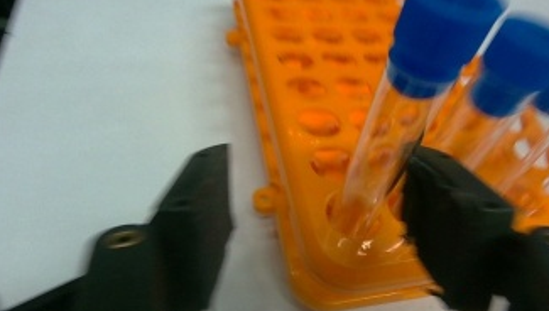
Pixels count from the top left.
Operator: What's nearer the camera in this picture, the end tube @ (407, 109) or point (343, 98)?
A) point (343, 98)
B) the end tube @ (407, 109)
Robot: B
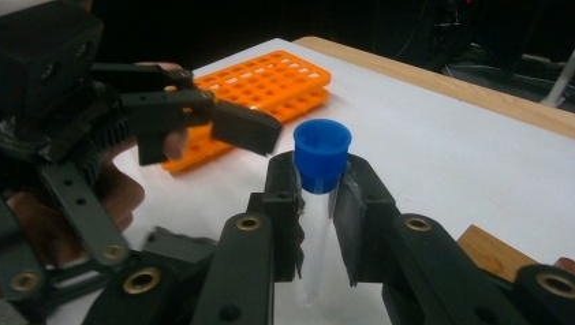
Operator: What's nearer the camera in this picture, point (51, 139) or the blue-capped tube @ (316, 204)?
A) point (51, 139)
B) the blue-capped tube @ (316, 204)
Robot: B
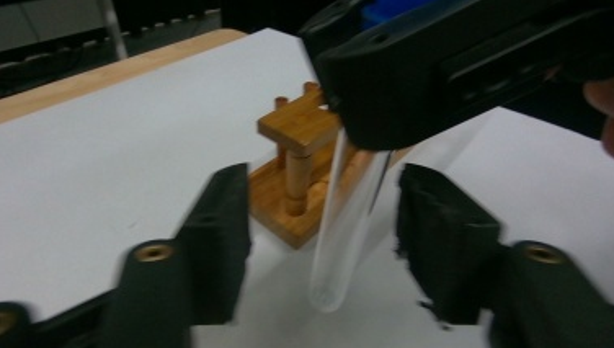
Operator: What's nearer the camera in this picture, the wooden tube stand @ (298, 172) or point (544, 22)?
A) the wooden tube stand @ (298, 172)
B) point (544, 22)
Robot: B
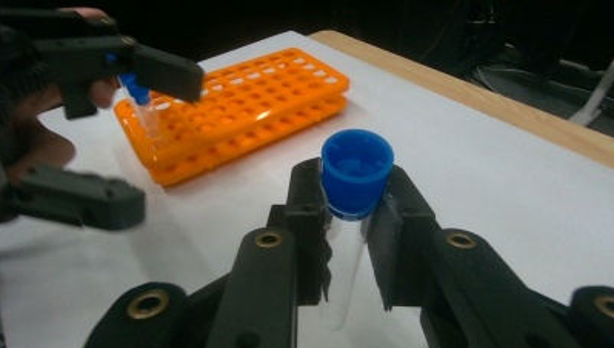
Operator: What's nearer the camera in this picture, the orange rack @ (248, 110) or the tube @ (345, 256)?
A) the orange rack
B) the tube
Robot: B
